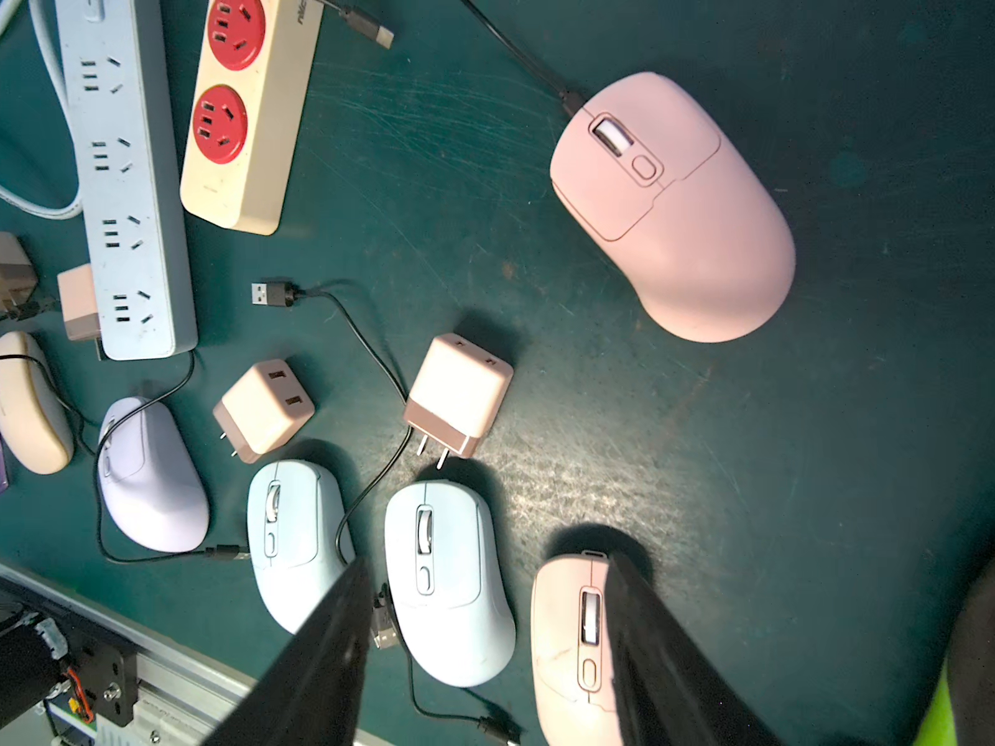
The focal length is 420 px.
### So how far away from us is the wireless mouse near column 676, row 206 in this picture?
15.7 centimeters.

